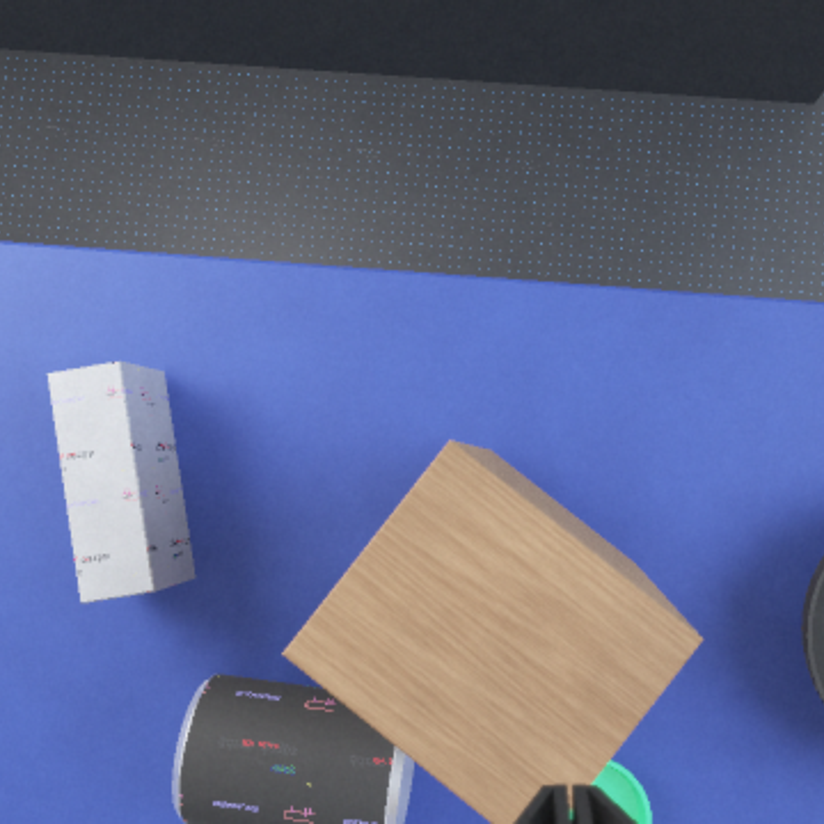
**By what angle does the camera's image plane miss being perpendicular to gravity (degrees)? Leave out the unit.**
8

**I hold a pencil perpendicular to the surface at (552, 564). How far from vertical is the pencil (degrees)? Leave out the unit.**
0

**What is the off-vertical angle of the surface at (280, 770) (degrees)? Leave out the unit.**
82

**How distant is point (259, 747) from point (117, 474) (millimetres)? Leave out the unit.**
150

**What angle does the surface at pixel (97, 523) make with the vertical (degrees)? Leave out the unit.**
90

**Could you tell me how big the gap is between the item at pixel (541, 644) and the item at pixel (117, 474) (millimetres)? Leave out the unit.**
110

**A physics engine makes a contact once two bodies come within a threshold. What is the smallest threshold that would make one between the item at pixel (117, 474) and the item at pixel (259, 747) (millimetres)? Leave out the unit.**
50

